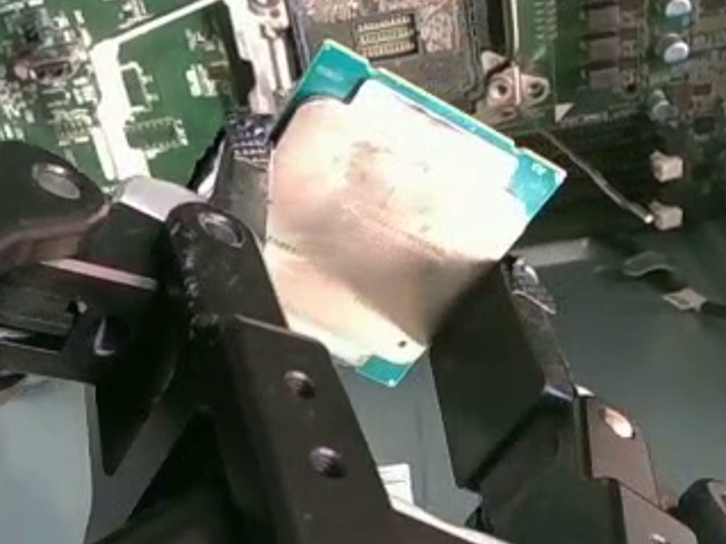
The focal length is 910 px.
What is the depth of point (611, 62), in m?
0.30
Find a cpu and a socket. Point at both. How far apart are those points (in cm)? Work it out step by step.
Cpu: pixel (394, 237), depth ≈ 14.0 cm
Socket: pixel (394, 21), depth ≈ 29.1 cm
Difference across the image ≈ 8.0 cm
Depth difference = 29.1 - 14.0 = 15.1 cm
Straight-line distance = sqrt(difference across the image^2 + depth difference^2) = sqrt(8.0^2 + 15.1^2) = 17.1 cm
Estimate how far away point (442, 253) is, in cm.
14.2
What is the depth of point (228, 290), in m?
0.10
